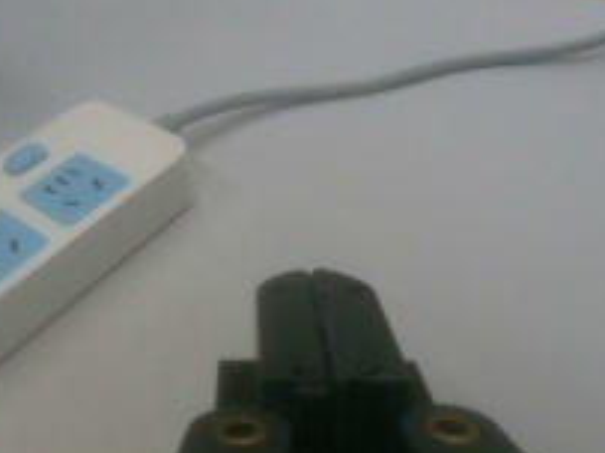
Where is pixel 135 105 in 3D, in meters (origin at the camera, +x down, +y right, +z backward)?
(-0.065, -0.091, -0.350)

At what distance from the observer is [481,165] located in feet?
1.01

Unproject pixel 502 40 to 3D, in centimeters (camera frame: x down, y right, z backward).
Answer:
(-10.4, 11.1, -38.3)

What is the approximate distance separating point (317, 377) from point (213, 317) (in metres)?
0.17

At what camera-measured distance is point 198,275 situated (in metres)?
0.26

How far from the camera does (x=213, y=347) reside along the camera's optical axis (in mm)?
239

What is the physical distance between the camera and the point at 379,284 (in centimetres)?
25.9

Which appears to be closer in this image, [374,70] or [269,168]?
[269,168]

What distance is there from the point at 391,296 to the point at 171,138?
0.12 meters

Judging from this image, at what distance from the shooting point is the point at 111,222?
25.2cm

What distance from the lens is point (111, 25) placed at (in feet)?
1.35

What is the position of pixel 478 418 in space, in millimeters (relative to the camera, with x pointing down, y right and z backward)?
(22, 20, -74)

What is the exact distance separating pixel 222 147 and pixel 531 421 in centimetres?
18.8

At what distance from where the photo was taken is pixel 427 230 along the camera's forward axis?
279mm

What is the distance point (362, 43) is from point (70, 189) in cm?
20.1

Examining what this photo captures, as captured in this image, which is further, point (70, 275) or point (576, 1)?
point (576, 1)

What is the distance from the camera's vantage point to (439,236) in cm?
27.6

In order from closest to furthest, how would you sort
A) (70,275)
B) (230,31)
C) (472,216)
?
1. (70,275)
2. (472,216)
3. (230,31)

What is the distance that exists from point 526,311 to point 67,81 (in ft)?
0.90

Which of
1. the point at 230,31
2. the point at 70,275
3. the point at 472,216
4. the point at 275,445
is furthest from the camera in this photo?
the point at 230,31

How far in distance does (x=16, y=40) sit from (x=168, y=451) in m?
0.31

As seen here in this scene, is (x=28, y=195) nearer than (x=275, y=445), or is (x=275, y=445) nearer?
(x=275, y=445)

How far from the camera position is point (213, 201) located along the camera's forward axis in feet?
0.97
